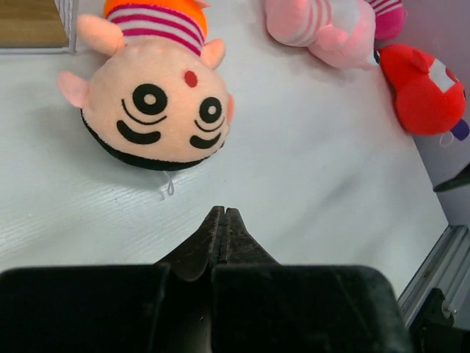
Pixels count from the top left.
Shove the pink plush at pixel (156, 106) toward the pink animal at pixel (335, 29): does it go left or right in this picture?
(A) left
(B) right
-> (B)
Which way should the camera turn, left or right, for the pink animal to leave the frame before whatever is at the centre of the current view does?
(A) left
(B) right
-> (A)
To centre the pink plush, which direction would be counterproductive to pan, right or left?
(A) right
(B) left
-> (A)
